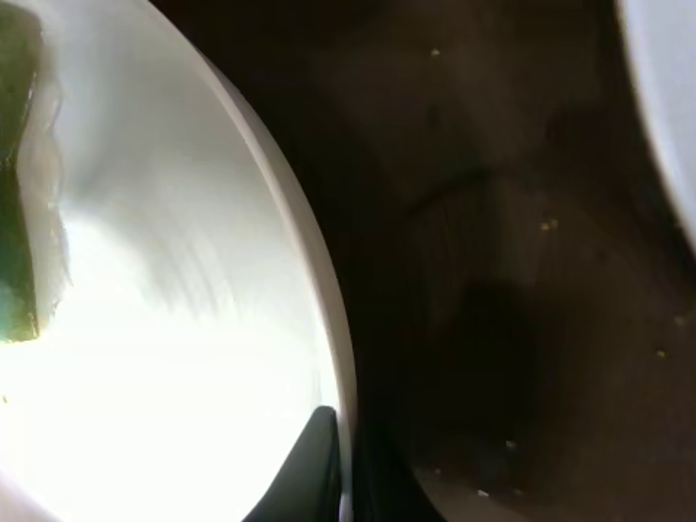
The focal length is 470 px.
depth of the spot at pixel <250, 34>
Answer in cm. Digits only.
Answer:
10.1
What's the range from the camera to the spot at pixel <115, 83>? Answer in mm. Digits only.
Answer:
115
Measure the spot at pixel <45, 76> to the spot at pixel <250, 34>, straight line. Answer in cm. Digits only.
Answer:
6.2
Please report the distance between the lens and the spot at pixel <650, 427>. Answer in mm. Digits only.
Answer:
80
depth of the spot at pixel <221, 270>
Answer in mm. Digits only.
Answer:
113
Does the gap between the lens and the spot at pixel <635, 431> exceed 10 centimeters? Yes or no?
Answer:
no
